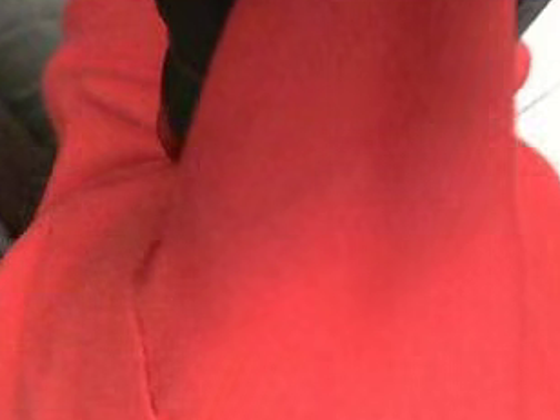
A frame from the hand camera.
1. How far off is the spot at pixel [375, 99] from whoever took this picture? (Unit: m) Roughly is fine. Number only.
0.07
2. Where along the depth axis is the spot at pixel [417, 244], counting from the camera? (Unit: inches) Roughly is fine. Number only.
3
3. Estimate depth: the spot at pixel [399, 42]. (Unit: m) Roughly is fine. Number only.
0.07
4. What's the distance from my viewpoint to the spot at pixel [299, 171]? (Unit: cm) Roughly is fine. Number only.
7
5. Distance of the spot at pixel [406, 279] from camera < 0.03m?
no
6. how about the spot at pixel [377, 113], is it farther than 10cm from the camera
no
